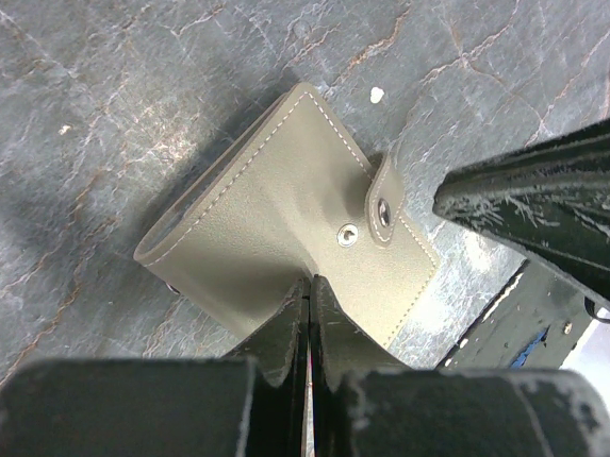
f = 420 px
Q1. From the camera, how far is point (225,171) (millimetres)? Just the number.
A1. 122

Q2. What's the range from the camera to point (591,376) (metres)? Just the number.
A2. 0.361

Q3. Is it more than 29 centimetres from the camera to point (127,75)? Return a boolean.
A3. False

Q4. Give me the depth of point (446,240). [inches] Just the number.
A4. 8.4

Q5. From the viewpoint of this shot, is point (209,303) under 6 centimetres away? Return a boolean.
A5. False

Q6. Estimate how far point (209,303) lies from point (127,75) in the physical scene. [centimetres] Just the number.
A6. 7.1

